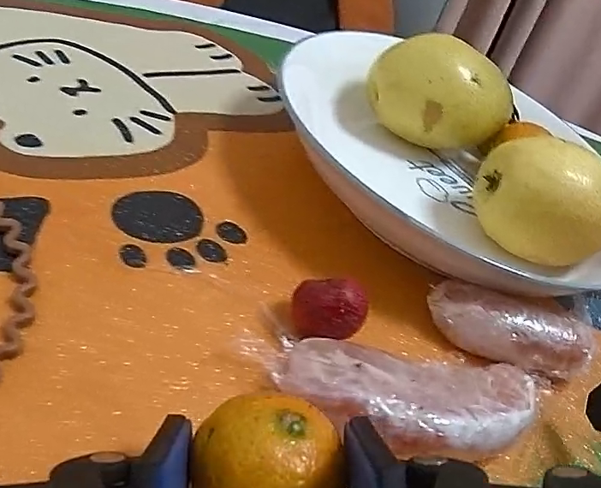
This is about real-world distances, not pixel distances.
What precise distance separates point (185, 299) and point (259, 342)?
3.1 cm

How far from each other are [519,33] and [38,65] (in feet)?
4.903

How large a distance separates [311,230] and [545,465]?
0.450ft

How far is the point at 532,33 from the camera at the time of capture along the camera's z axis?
1555 millimetres

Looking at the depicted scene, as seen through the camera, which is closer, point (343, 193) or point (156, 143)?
point (343, 193)

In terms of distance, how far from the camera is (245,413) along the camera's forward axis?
0.423 feet

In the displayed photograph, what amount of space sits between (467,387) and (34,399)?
14.1 cm

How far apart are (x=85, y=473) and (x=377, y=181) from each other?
0.774ft

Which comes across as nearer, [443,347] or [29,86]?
[443,347]

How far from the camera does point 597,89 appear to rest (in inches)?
66.65

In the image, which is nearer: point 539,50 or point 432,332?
point 432,332

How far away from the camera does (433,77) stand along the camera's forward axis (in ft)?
1.021

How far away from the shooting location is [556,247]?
272mm

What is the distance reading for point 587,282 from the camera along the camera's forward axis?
0.264 m

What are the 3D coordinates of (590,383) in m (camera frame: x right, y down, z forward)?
(0.131, 0.061, 0.261)

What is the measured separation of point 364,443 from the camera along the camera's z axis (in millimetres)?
124

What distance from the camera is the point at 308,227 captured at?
27.7 centimetres

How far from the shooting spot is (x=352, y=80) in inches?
13.71

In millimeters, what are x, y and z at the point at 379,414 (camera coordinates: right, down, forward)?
(24, 50, 184)

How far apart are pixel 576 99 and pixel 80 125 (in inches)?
68.24

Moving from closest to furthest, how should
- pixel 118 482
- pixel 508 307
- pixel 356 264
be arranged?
pixel 118 482, pixel 508 307, pixel 356 264

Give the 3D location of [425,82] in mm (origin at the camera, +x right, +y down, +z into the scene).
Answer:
(63, -82, 312)

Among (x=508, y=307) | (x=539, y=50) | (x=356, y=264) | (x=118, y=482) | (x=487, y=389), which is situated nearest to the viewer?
(x=118, y=482)
